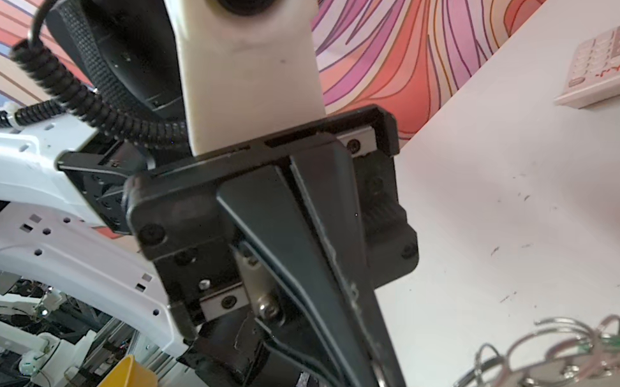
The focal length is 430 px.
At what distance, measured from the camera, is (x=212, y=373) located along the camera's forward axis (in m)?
0.46

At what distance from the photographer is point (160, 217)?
14.5cm

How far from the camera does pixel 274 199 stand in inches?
5.33

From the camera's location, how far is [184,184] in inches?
5.71

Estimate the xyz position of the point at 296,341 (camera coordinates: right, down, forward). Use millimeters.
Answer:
(-3, 45, 146)

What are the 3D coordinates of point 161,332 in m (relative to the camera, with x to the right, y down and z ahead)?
(-0.136, 0.123, 0.450)

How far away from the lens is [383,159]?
180mm

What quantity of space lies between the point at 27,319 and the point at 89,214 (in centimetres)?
118.7

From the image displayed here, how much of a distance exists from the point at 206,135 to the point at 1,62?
0.66 meters

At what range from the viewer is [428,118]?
0.75m

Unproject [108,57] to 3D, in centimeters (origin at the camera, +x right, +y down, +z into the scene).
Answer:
(-8.2, -5.4, 19.8)

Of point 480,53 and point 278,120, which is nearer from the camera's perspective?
point 278,120

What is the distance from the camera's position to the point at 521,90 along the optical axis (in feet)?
1.76

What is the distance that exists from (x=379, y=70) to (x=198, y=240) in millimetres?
617

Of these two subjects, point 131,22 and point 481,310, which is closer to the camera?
point 131,22

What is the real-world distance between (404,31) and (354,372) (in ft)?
2.20

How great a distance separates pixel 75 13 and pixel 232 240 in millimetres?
119

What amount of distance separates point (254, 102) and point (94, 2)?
0.286 feet

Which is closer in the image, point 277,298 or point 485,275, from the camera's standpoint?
point 277,298

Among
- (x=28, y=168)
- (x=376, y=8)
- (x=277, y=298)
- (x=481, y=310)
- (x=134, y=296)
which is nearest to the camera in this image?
(x=277, y=298)

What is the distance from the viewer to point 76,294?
0.44 meters

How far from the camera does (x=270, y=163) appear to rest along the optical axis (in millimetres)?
147

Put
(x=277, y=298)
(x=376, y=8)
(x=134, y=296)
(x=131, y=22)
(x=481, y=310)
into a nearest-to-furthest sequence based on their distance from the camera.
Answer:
(x=277, y=298), (x=131, y=22), (x=481, y=310), (x=134, y=296), (x=376, y=8)
